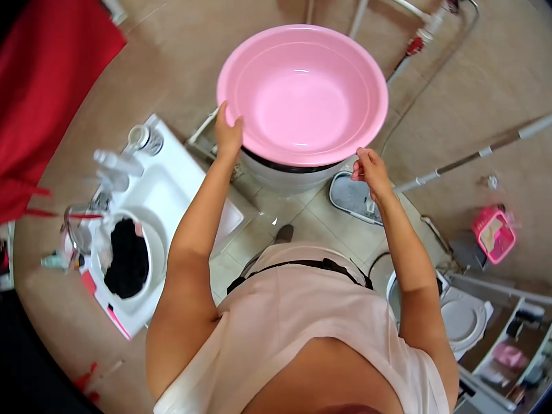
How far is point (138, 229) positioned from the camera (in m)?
0.599

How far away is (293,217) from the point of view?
1398 millimetres

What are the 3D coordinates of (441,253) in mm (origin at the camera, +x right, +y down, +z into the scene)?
(1370, 416, 1348)

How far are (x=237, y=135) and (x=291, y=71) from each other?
294mm

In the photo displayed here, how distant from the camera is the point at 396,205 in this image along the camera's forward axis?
0.382 m

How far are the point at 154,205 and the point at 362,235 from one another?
1.247m

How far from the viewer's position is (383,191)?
1.316 feet

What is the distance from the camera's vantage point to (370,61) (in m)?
0.455

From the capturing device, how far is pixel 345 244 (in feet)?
4.586

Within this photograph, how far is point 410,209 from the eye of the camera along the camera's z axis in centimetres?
143.1

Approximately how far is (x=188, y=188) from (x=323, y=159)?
45.0cm

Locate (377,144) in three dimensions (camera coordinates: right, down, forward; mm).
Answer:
(635, -389, 1181)

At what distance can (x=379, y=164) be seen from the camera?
0.422m

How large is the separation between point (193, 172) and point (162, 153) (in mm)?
146

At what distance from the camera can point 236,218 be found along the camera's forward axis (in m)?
0.623

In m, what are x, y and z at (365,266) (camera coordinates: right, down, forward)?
(0.636, 0.438, 1.394)
